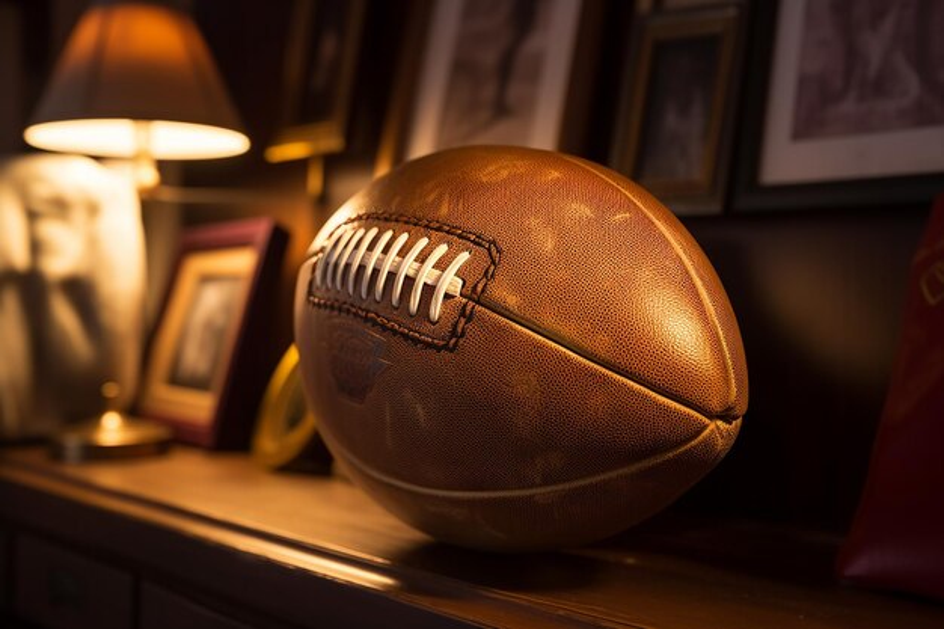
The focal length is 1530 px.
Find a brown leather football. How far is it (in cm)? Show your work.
Position in the image: (517, 350)
Opposite edges: (300, 273), (739, 423)
Apparent size = sqrt((739 - 300)**2 + (423 - 273)**2) = 464 px
Physical size ~ 23.0 cm
Distance = focal length * physical size / apparent size = 1530 * 23.0 / 464 = 75.8 cm
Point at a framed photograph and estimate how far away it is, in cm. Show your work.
Position in the image: (213, 334)
Opposite edges: (192, 442), (240, 222)
Apparent size = sqrt((240 - 192)**2 + (442 - 222)**2) = 225 px
Physical size ~ 18.0 cm
Distance = focal length * physical size / apparent size = 1530 * 18.0 / 225 = 122.4 cm
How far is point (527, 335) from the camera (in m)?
0.75
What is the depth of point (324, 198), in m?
1.22
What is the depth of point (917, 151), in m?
0.88
